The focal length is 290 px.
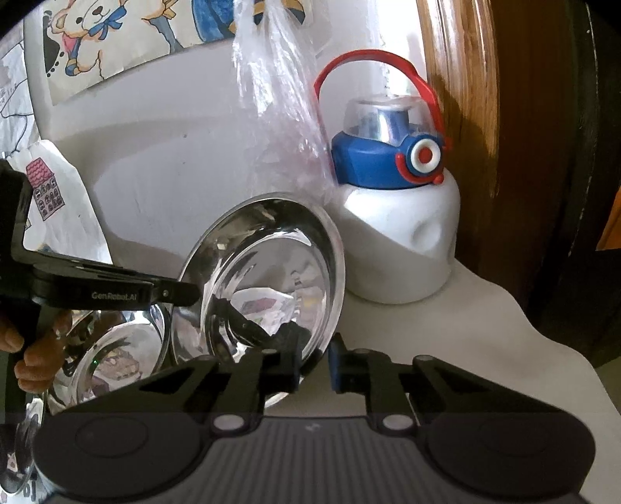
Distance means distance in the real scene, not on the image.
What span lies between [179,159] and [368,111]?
175 mm

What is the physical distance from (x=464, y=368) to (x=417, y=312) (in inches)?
2.48

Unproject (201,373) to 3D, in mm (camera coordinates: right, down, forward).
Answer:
(-34, 31, 78)

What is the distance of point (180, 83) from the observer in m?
0.196

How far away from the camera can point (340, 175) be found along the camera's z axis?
0.188 m

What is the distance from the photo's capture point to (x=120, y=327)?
0.233 m

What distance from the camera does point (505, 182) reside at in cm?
21.9

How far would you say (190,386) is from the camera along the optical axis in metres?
0.069

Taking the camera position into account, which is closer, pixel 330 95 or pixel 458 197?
pixel 458 197

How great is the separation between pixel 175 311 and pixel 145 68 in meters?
0.214

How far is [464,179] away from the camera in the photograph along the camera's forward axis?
9.19 inches

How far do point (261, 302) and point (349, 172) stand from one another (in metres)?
0.106

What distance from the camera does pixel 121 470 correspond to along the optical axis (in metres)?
0.033

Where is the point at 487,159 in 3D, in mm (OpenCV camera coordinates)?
(152, -96, 205)

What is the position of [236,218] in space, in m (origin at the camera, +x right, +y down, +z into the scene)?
(-0.057, -0.039, 0.207)

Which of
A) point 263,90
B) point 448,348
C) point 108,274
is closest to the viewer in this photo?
point 108,274

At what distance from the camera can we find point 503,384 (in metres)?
0.153

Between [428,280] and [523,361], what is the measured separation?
101mm

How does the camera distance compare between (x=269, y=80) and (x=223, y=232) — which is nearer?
(x=269, y=80)

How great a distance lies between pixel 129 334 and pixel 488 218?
35.8 cm

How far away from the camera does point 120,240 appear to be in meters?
0.248

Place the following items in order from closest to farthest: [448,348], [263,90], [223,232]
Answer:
1. [263,90]
2. [448,348]
3. [223,232]

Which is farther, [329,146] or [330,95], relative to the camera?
[330,95]
